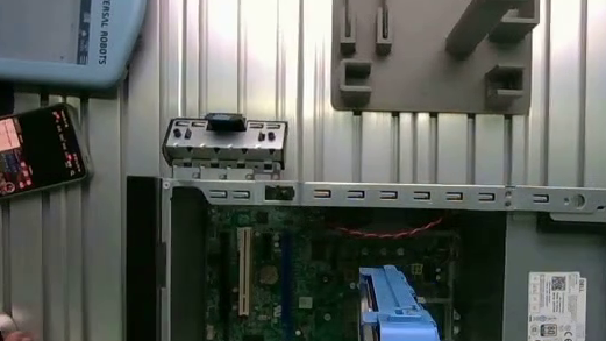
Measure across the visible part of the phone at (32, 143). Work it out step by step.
True size ~ 7.7 cm
Edges: (25, 112), (43, 189)
Apparent size = sqrt((43 - 25)**2 + (189 - 112)**2) = 79 px
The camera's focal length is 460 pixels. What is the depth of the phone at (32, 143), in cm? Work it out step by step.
Depth = focal length * true size / apparent size = 460 * 7.7 / 79 = 44.8 cm
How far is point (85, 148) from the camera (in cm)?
46.1
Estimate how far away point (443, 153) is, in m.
0.480
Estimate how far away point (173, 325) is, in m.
0.323
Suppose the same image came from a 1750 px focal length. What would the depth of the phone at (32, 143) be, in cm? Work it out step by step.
Depth = focal length * true size / apparent size = 1750 * 7.7 / 79 = 170.6 cm
